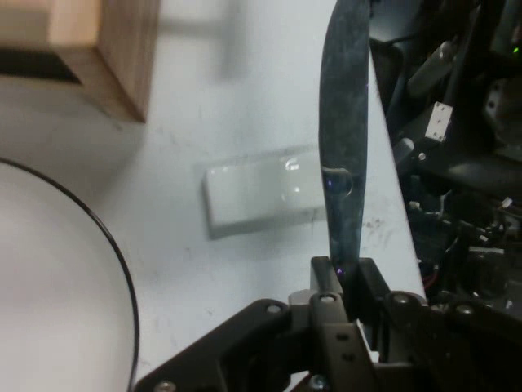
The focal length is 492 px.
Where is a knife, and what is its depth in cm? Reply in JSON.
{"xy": [347, 139], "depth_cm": 17.9}
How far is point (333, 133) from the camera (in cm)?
18.0
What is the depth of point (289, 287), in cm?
25.7
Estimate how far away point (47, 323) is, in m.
0.241
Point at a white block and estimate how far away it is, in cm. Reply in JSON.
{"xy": [261, 195], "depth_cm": 25.0}
